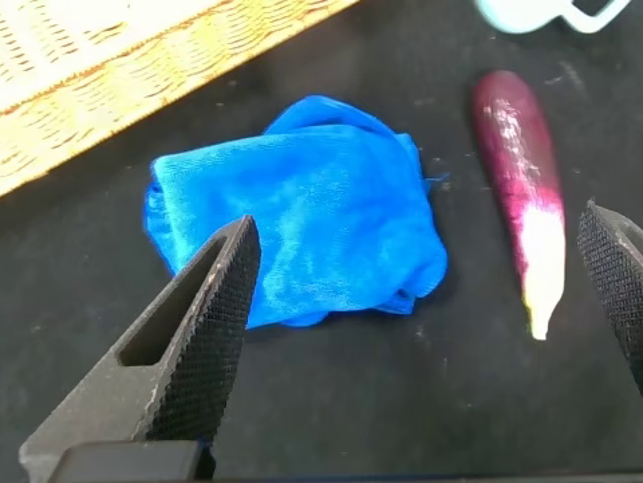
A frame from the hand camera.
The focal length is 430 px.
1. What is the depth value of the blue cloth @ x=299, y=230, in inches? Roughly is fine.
around 9 in
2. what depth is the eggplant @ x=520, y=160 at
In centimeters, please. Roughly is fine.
around 26 cm
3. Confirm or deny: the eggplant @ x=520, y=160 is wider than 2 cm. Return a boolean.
true
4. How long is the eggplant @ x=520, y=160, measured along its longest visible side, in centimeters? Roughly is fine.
around 15 cm
